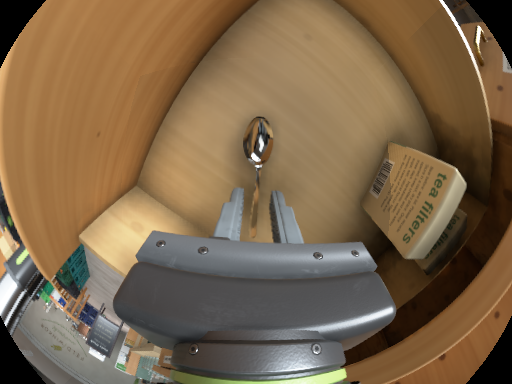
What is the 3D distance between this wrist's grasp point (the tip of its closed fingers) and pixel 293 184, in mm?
44

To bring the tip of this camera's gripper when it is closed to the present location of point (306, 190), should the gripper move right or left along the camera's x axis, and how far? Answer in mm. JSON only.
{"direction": "right", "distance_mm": 54}

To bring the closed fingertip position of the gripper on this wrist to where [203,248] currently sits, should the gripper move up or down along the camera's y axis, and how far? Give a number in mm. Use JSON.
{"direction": "down", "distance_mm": 18}

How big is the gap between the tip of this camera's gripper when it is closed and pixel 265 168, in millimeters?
32

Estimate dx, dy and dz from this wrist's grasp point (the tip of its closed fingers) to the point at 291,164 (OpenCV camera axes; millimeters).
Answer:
(35, -34, 5)

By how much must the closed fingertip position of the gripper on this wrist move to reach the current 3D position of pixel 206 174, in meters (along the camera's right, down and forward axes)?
(-0.053, -0.024, 0.010)

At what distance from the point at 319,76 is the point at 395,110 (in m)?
0.103

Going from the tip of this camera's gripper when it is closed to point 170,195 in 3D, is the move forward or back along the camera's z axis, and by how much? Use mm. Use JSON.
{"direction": "forward", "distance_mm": 21}

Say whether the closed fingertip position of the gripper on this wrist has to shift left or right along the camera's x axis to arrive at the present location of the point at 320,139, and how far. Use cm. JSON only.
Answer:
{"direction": "right", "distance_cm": 6.3}

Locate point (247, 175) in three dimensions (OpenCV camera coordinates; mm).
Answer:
(-9, -17, 175)

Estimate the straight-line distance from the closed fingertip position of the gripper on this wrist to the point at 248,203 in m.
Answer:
0.028

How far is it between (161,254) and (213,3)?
0.517ft

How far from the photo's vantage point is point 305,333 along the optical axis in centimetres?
3.6

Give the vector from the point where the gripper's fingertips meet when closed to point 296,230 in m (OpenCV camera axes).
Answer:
(0.025, 0.019, -0.058)

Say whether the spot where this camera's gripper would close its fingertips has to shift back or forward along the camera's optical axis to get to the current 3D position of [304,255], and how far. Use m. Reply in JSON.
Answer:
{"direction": "back", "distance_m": 0.094}

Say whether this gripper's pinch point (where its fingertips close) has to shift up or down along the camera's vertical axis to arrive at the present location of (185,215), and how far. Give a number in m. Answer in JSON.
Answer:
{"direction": "down", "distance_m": 0.023}

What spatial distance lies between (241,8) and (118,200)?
0.230m

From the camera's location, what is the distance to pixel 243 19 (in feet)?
0.339

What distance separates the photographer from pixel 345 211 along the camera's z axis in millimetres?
194

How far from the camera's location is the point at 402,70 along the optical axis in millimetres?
109
